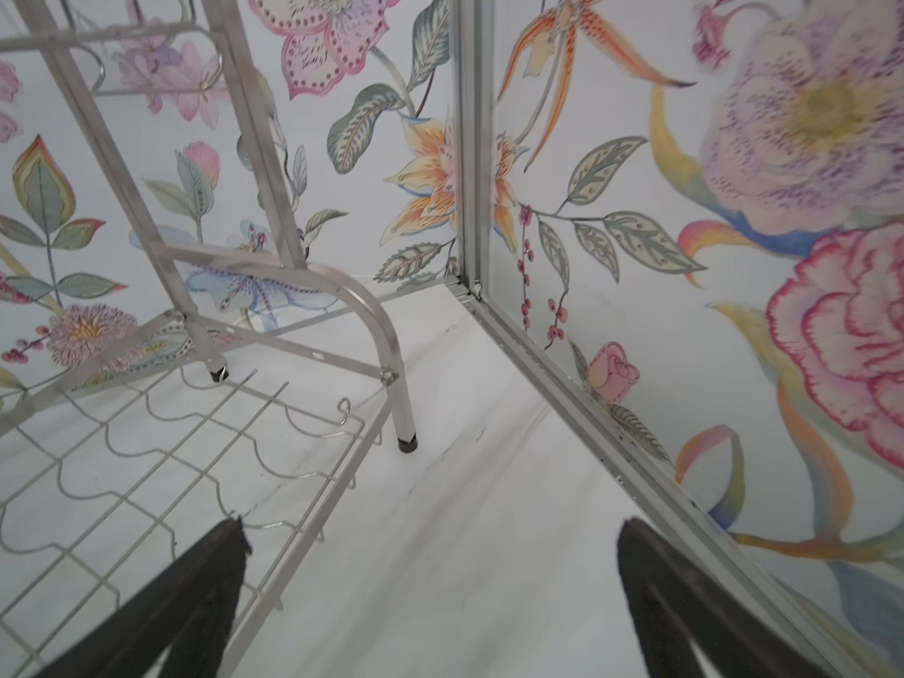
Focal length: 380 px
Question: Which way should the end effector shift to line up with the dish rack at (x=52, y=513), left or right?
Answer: left

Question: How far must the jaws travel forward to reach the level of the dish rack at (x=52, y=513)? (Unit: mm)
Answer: 149 mm

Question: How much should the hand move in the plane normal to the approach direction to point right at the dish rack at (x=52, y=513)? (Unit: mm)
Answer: left 296 mm, down 176 mm

